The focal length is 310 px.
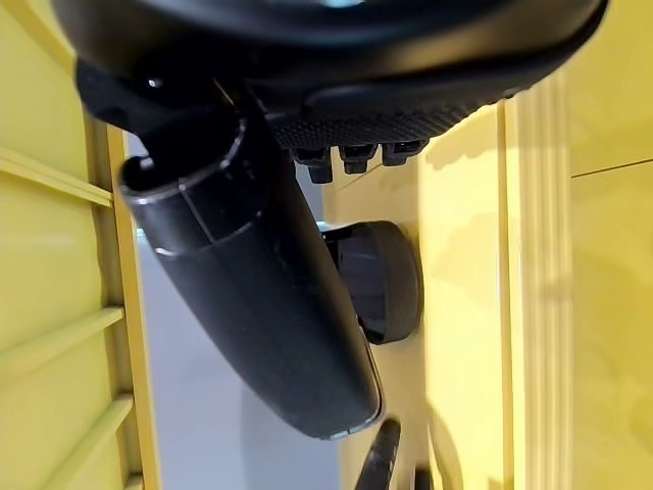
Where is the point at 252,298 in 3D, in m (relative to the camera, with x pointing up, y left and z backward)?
(-0.008, 0.014, -0.060)

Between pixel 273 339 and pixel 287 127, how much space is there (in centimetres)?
4.9

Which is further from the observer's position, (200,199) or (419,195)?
(419,195)

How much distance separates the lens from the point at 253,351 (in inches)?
2.61

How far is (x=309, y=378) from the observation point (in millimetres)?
73

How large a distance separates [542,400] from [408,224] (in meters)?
0.187

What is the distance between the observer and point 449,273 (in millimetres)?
268

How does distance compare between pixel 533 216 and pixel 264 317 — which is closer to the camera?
pixel 264 317

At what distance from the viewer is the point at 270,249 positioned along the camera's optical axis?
0.189 feet

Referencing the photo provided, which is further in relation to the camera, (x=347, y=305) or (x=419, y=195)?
(x=419, y=195)

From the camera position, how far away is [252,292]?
6.0 cm

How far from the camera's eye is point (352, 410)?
0.267 ft

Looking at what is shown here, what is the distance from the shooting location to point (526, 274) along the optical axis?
20.8cm

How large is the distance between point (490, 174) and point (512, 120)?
3.6 centimetres

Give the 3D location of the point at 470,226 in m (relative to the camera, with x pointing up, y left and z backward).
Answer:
(0.023, -0.113, -0.239)

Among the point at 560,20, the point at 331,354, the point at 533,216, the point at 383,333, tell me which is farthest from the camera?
the point at 383,333

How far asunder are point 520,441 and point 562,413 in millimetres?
38

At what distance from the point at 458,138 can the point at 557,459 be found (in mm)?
247

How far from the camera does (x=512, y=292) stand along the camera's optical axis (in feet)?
0.698

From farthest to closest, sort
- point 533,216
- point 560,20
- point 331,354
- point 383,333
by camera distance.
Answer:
point 383,333
point 533,216
point 331,354
point 560,20

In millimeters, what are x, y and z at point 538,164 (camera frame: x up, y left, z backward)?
(61, -143, -208)

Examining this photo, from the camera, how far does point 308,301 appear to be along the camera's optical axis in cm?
6.4
